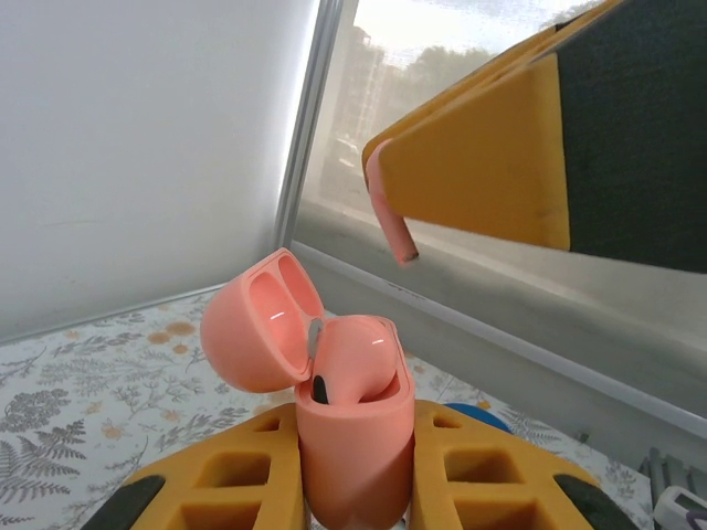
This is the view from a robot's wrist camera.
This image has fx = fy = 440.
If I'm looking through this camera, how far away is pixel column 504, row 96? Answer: Roughly 78 mm
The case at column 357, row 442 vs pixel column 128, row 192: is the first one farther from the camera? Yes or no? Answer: No
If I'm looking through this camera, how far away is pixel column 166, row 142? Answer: Roughly 654 mm
